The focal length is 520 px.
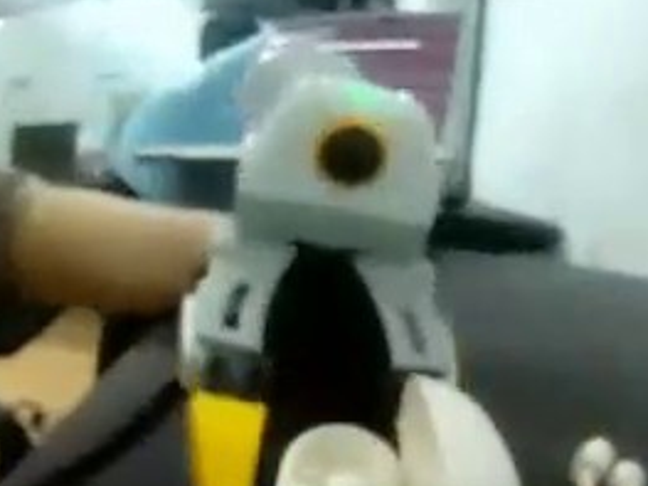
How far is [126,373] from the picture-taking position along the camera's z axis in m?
0.236

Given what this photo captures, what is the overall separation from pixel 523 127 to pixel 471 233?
61.3 centimetres

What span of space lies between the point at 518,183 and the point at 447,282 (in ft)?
4.455

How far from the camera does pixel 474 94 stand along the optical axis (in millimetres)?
2223

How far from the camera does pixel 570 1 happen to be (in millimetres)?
1267

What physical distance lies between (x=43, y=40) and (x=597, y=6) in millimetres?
2951

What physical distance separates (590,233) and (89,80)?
2.736 m

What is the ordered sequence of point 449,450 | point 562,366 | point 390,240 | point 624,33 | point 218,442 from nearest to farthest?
point 449,450, point 218,442, point 390,240, point 562,366, point 624,33

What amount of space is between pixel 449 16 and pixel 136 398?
0.707m

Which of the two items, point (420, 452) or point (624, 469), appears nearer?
point (420, 452)

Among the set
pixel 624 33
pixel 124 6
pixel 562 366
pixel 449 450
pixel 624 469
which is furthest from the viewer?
pixel 124 6

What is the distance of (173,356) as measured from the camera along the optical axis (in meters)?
0.262

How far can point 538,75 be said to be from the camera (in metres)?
1.540

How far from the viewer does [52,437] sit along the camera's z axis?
17.1 centimetres

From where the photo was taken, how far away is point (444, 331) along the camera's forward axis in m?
0.185

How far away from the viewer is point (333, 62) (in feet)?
0.676

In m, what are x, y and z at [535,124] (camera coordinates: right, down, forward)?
(0.669, -0.399, 1.558)

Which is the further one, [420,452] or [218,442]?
[218,442]

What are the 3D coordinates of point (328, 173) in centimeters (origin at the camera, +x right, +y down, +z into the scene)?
(0.2, -2.5, 18.7)

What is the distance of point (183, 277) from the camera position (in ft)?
1.054

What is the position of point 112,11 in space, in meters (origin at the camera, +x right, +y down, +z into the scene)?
(-1.228, -1.403, 2.693)

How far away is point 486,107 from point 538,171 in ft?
2.225

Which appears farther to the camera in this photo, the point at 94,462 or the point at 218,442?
the point at 94,462
